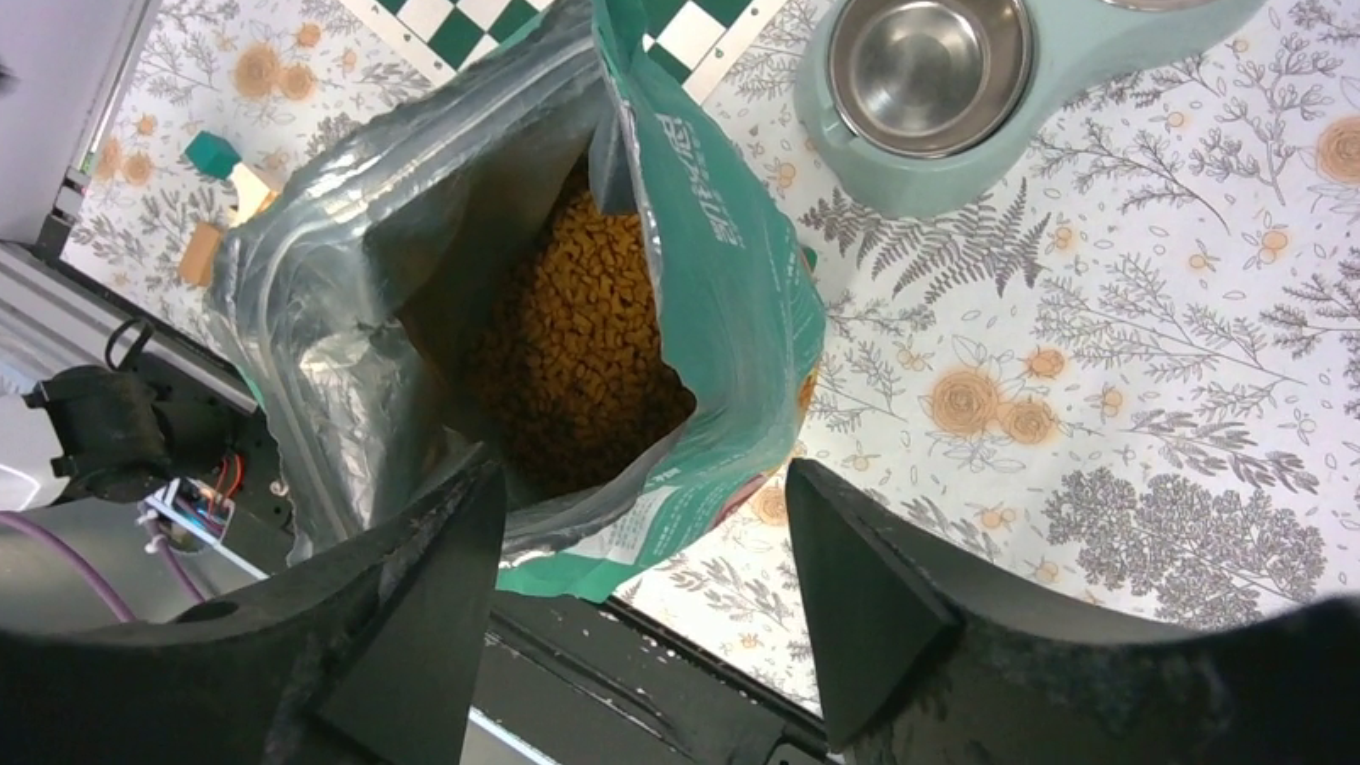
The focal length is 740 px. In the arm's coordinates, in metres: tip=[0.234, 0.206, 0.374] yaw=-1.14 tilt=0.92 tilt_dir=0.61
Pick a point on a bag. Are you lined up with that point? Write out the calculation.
Bag: pixel (358, 272)
Going straight down, the gripper lands at: (773, 421)
Error right in the image ≈ -0.087 m
Error up in the image ≈ 0.050 m
Image right, in the arm's axes = (cos(yaw), sin(yaw)) = (cos(-1.14), sin(-1.14)) = (0.418, -0.909)
Image up, in the arm's axes = (-sin(yaw), cos(yaw)) = (0.909, 0.418)
Move = error right * image right + error up * image up = -0.087 * (0.418, -0.909) + 0.050 * (0.909, 0.418) = (0.009, 0.100) m
Target = tip + move = (0.234, 0.206) + (0.009, 0.100) = (0.243, 0.306) m
Length of the move = sqrt(0.009^2 + 0.100^2) = 0.100 m
Lined up (within 0.02 m)? 0.100 >= 0.02, so no
